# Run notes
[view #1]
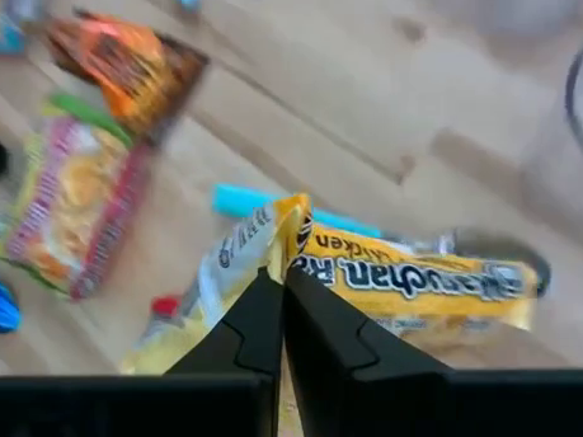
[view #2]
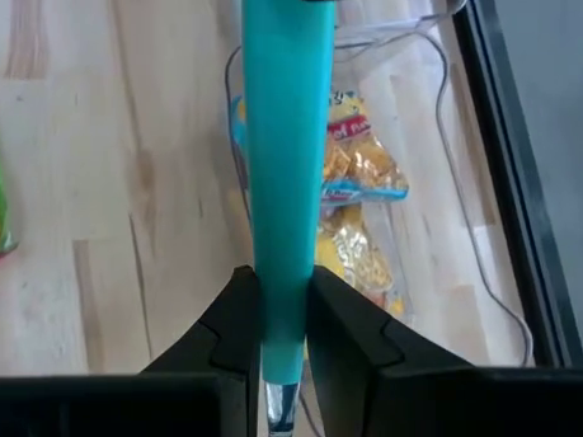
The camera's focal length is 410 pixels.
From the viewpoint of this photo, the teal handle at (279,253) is 95 mm away.
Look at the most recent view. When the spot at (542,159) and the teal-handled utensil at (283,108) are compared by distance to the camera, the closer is the teal-handled utensil at (283,108).
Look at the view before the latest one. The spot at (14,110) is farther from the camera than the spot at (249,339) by 277 mm.
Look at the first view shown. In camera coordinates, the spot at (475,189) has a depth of 247 mm.
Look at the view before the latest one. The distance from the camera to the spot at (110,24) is 300 mm.
